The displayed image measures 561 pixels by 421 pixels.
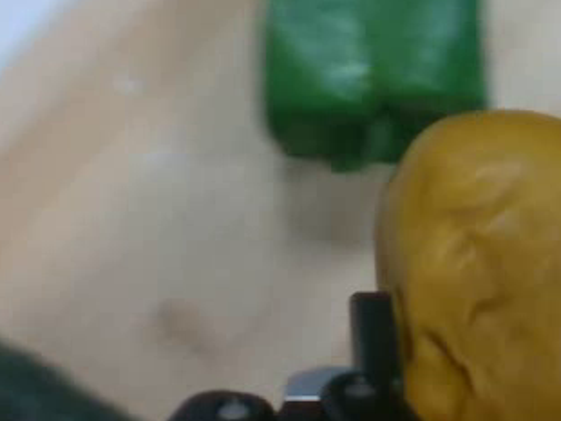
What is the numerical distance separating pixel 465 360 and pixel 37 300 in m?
0.214

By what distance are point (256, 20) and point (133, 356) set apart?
0.114m

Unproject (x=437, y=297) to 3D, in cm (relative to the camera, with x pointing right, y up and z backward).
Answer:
(2.3, -1.3, -16.2)

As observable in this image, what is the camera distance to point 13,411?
0.992 feet

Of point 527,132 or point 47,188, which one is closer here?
point 527,132

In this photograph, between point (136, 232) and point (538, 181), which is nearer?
point (538, 181)

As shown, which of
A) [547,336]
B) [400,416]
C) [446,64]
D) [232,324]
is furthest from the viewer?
[232,324]

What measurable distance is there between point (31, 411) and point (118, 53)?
4.71 inches

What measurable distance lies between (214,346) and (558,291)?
19.0cm

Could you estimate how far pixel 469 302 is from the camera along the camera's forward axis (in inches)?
6.32

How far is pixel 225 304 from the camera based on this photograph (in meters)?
0.338

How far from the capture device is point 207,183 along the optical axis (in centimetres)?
34.6

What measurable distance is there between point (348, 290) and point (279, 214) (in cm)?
3.2

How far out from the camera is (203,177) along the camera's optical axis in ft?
1.137

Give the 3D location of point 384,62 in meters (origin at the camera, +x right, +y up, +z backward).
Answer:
(0.027, 0.038, -0.279)

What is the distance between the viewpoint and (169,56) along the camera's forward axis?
355mm

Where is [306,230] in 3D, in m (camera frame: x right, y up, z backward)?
(0.008, -0.006, -0.339)

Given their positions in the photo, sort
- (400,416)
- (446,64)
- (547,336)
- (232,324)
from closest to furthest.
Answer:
(400,416) < (547,336) < (446,64) < (232,324)

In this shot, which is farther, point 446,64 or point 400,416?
point 446,64

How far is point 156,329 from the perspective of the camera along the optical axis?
0.340 m

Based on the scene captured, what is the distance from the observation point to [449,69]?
0.279m

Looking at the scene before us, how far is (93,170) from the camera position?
0.352m

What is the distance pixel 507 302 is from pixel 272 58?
0.451ft
